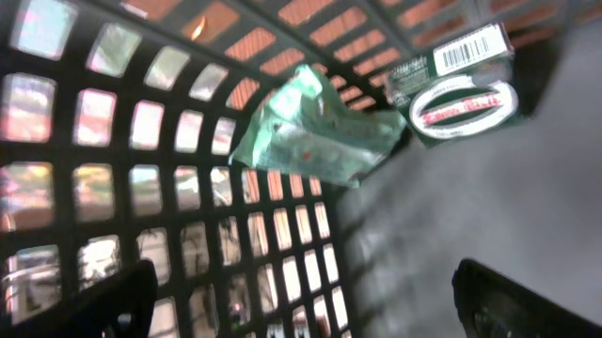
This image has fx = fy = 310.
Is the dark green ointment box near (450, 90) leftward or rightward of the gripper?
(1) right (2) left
(1) right
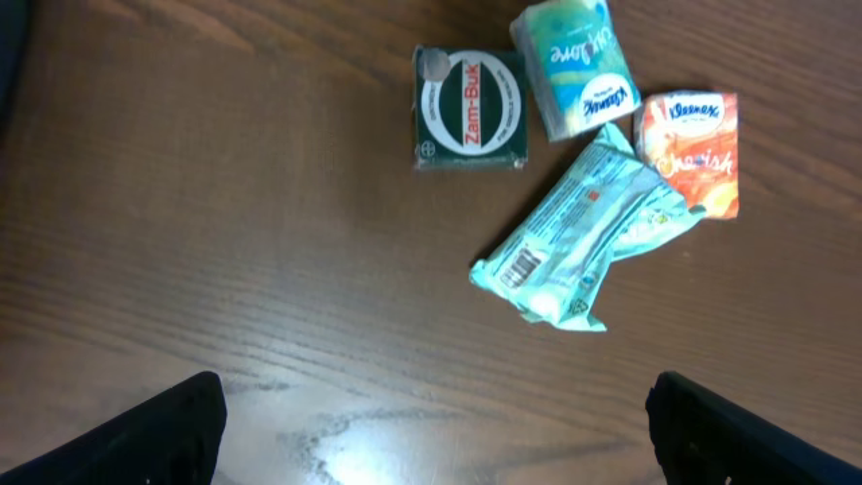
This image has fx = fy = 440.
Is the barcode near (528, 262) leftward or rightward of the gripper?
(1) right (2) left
(1) right
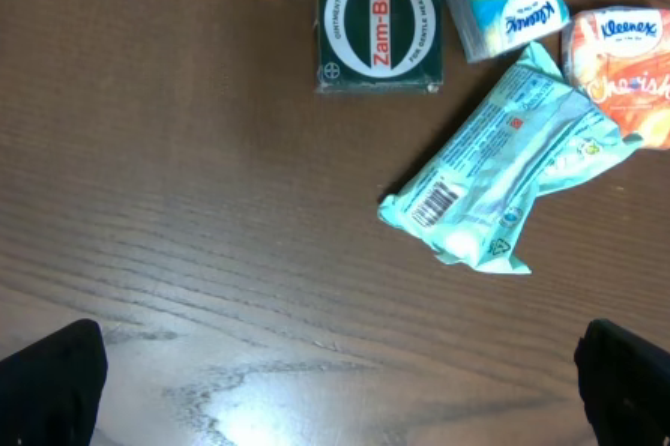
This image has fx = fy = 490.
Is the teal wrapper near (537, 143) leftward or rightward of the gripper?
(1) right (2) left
(1) right
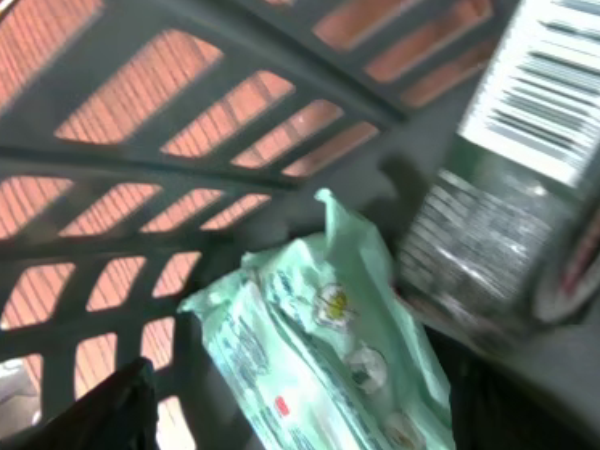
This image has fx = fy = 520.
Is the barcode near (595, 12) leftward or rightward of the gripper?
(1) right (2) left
(1) right
